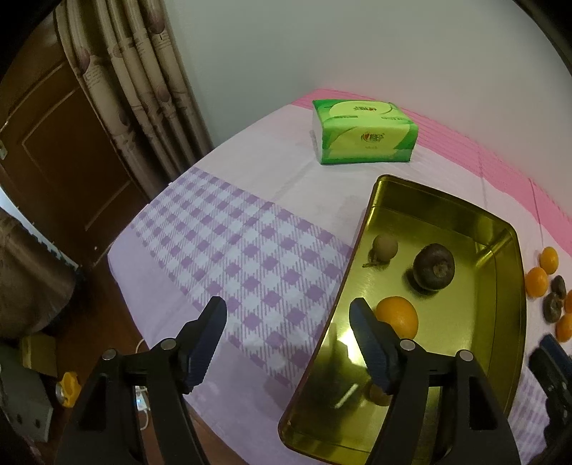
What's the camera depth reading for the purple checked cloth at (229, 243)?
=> 224 millimetres
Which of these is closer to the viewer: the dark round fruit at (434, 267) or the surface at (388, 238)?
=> the dark round fruit at (434, 267)
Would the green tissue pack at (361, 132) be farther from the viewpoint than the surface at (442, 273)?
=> yes
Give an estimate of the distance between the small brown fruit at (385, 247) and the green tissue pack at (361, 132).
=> 148 millimetres
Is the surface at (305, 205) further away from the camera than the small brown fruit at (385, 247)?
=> yes
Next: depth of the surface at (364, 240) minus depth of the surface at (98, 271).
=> -702 millimetres
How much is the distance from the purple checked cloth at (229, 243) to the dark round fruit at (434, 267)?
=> 199 millimetres
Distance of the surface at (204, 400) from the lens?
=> 141 millimetres
